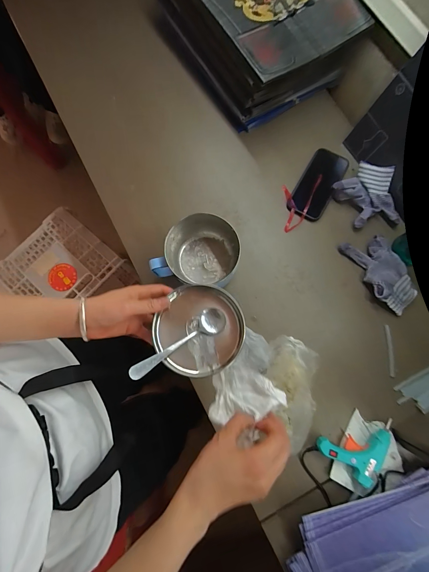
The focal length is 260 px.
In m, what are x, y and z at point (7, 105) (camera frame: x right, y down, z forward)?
(-1.072, -0.939, 1.351)

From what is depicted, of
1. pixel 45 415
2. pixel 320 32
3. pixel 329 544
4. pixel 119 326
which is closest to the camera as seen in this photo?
pixel 45 415

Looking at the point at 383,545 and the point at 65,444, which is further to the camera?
the point at 383,545

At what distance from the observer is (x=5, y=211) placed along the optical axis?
1855 millimetres

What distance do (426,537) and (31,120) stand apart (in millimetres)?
2084

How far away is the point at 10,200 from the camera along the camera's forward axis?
72.55 inches

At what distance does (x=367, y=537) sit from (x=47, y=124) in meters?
1.90

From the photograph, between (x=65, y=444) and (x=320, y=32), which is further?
(x=320, y=32)

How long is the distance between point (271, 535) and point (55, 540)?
14.50 inches

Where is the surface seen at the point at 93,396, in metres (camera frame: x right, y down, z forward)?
(-0.197, 0.179, 0.422)

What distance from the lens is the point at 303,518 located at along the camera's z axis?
1.447ft

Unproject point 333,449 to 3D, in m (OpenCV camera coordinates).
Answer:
(0.216, 0.296, 0.470)

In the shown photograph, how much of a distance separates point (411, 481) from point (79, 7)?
5.150 feet

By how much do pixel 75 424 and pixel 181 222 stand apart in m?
0.35

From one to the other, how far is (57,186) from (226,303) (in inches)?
71.03

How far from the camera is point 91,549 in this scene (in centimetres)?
32.0

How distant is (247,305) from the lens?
543mm

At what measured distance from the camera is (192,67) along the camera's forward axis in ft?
2.29

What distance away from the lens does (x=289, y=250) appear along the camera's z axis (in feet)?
1.86

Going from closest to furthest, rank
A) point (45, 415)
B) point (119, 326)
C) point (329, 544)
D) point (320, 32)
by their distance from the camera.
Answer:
point (45, 415) → point (119, 326) → point (329, 544) → point (320, 32)

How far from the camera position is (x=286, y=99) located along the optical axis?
0.61 m

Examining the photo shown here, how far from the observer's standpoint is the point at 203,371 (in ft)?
1.25

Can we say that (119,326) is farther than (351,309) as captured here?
No
